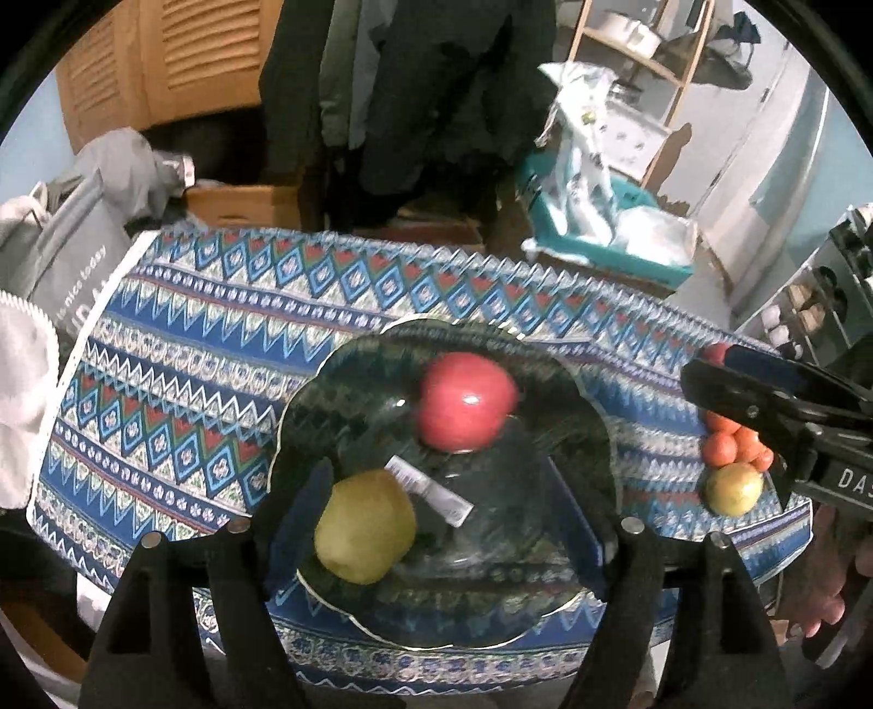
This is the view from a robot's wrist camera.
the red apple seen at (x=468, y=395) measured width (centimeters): 7
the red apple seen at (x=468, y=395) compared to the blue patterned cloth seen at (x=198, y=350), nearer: red apple
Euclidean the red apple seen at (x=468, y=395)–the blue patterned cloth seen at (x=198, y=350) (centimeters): 26
